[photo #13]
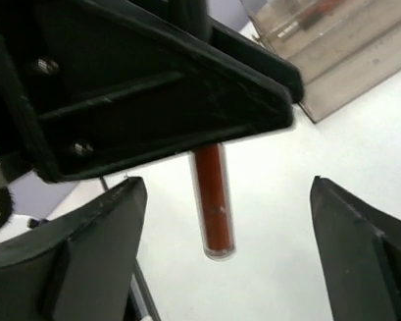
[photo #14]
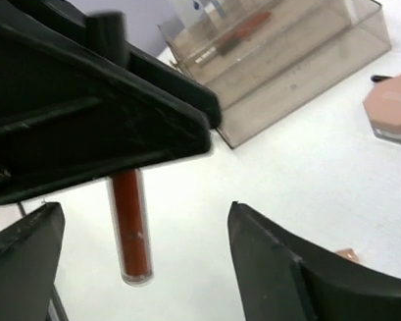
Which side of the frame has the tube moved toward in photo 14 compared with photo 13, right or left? left
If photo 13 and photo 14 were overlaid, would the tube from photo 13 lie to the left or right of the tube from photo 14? right
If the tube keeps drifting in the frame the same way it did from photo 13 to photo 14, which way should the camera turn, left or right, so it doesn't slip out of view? left
